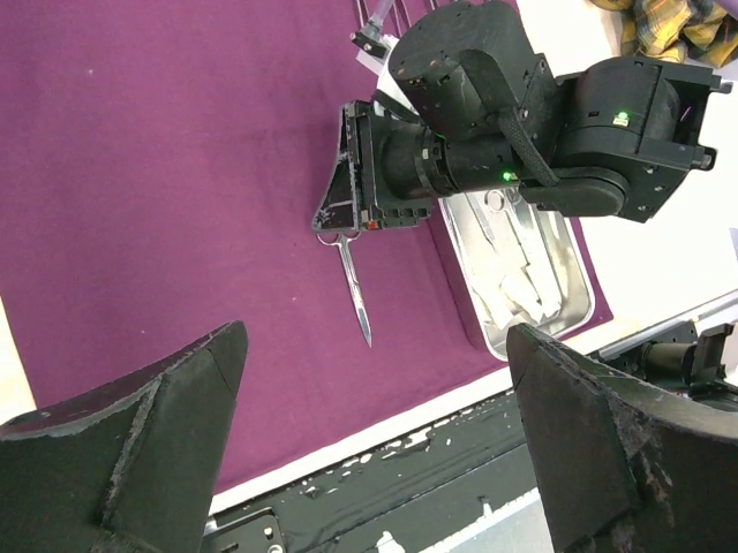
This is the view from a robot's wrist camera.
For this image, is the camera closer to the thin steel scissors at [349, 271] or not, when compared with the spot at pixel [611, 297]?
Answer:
yes
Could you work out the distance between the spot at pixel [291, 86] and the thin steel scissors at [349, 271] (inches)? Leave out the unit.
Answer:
7.8
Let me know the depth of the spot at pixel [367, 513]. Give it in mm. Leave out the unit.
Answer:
444
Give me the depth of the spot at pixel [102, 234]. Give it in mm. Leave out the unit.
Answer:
383
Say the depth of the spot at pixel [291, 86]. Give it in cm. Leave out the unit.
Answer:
45.8
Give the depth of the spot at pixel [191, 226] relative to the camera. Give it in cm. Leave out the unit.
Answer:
41.0
